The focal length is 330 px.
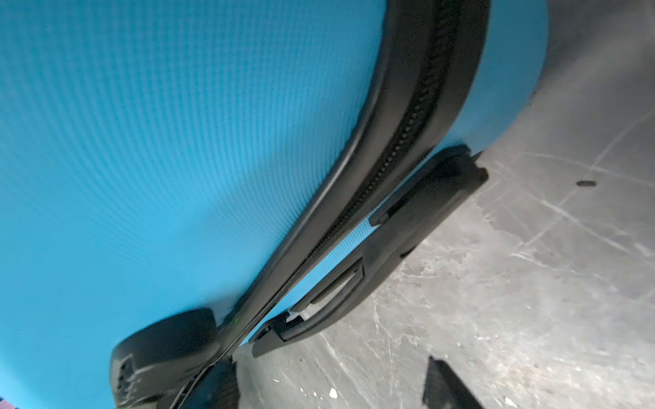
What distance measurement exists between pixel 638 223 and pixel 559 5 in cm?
8.8

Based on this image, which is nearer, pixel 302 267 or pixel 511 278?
pixel 302 267

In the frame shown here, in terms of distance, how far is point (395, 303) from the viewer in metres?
0.232

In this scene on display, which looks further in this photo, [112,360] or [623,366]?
[623,366]

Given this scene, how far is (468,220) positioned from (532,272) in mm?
37

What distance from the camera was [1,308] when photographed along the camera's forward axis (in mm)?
66

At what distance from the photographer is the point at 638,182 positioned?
0.123 m

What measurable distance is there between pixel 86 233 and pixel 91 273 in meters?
0.013

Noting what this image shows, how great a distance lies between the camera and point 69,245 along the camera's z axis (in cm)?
6.2

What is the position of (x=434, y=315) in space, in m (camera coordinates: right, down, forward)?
(0.067, 0.064, 0.207)

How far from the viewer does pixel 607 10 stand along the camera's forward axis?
121 mm

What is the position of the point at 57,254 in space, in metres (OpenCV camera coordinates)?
(-0.052, 0.009, 0.063)

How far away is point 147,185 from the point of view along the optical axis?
2.43 inches

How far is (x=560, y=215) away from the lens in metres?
0.145

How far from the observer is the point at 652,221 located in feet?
0.399

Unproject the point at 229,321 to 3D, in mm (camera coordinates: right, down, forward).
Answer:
(-35, 39, 118)

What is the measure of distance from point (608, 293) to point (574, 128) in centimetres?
6.6

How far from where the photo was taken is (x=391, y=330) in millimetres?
238

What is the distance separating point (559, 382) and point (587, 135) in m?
0.108

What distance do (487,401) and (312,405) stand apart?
212 millimetres

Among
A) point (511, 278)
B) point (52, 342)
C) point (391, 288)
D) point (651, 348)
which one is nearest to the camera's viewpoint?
point (52, 342)

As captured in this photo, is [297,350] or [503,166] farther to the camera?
[297,350]

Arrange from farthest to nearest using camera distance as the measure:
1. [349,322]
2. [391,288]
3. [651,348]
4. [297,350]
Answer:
[297,350], [349,322], [391,288], [651,348]
